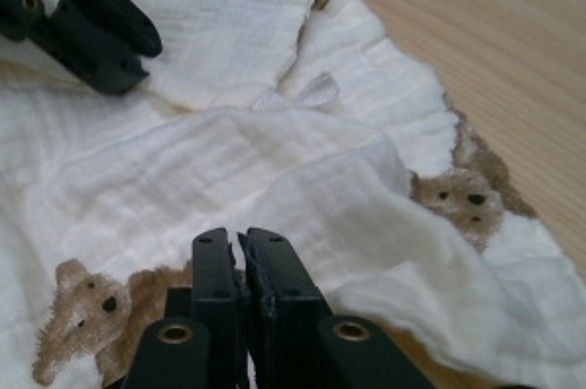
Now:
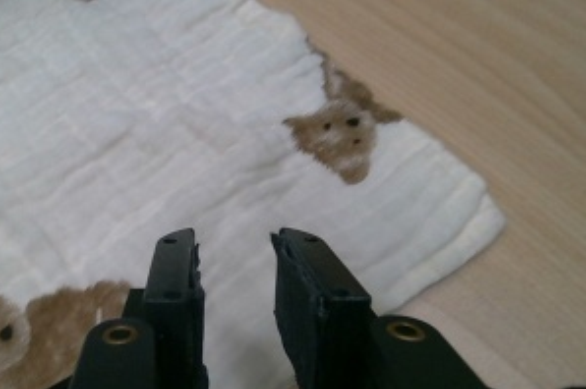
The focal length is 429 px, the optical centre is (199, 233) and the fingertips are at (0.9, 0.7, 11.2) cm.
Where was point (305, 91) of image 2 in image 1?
[429, 151]
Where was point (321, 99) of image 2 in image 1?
[445, 164]
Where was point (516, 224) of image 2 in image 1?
out of view
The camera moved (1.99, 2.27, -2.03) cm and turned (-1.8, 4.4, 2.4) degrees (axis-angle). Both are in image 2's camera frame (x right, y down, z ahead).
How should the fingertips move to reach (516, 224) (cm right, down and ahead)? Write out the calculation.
Same point in image 1: out of view, so can't triangulate
Depth ≈ 14.8 cm
Right of the camera = (x - centre x) · depth / focal length = (516 - 199) · 14.8 / 429 = 10.9 cm
Down from the camera = (y - centre y) · depth / focal length = (224 - 233) · 14.8 / 429 = -0.3 cm
From the fingertips = (right, down, depth) - fingertips = (10.9, -0.3, 14.8) - (0.9, 0.7, 11.2) = (10.0, -1.0, 3.6) cm
If I closed now, would that point be between the fingertips? no
